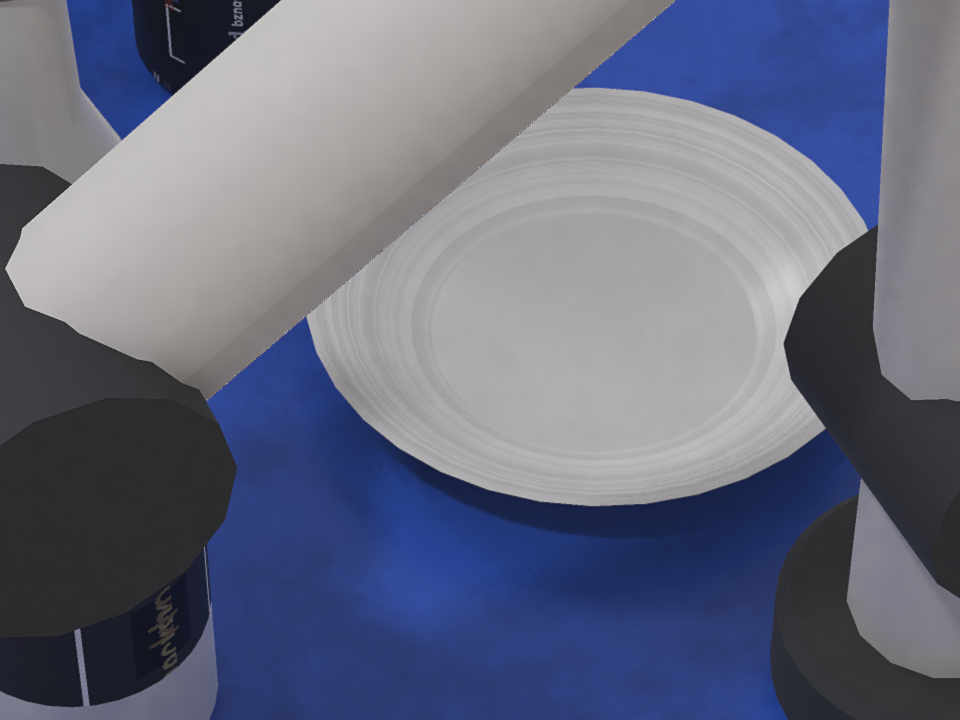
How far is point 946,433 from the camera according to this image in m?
0.973

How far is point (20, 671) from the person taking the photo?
103.5 cm

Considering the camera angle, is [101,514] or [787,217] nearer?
[101,514]

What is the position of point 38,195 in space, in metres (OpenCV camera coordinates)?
(-0.103, -0.038, 0.864)

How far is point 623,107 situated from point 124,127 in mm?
171

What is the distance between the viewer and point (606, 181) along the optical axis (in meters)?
1.235

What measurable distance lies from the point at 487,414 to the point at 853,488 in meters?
0.117

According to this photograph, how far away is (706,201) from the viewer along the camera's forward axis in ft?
4.025

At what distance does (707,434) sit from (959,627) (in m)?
0.144

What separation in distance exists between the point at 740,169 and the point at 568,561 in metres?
0.166

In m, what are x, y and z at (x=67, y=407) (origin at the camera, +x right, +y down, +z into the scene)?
(-0.090, 0.010, 0.812)

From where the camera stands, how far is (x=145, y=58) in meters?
1.273

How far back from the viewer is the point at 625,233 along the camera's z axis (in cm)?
122.5

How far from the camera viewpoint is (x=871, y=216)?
1.236 metres

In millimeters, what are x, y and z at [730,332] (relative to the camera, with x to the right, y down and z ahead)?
(81, -9, 1194)

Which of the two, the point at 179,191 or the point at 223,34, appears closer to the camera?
the point at 179,191

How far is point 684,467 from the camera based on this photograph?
3.743 ft

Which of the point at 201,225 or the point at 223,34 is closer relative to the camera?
the point at 201,225

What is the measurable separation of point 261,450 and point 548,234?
0.130 meters

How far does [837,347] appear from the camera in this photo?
1.005 meters

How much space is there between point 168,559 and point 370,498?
29.2cm
